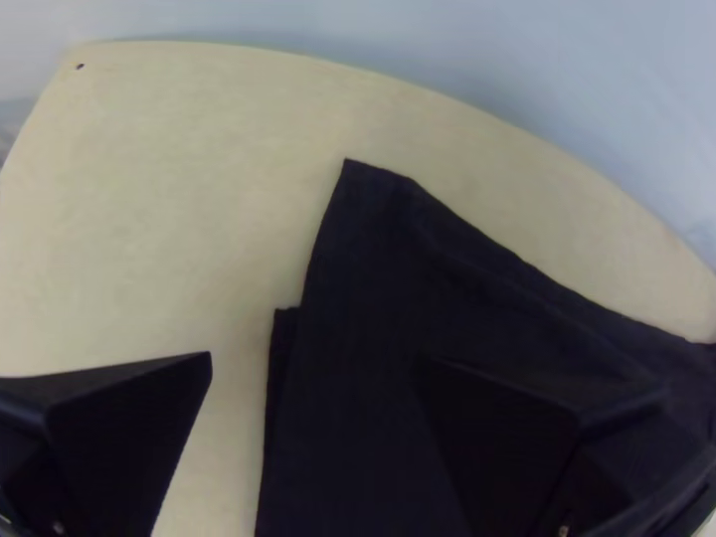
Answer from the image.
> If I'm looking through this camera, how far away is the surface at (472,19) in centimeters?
15.8 cm
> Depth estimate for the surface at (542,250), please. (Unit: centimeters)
19.7 cm
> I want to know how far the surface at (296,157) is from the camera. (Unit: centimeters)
17.3 cm
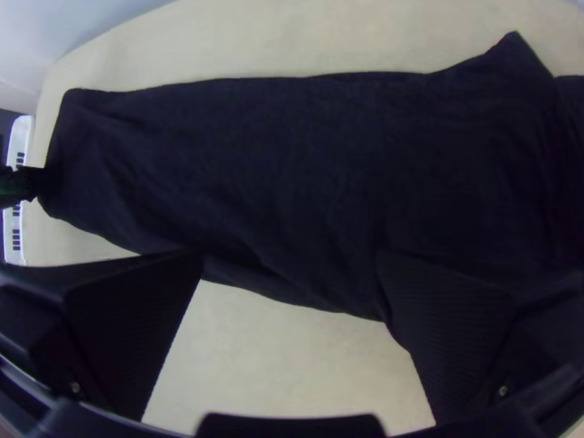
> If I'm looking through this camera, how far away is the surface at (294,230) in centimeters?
16.7 cm
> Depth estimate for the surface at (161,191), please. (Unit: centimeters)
20.5 cm
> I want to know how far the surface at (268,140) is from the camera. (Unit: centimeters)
17.2 cm
